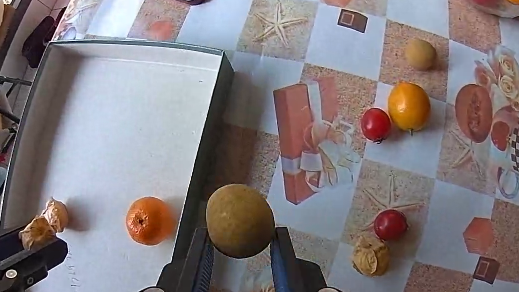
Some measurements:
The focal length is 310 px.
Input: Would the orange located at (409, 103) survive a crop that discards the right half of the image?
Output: no
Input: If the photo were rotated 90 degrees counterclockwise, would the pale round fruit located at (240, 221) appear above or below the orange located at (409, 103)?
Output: below
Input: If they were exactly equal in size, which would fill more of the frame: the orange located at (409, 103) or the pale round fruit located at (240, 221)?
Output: the pale round fruit
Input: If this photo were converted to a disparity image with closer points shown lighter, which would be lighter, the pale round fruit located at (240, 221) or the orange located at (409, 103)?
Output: the pale round fruit
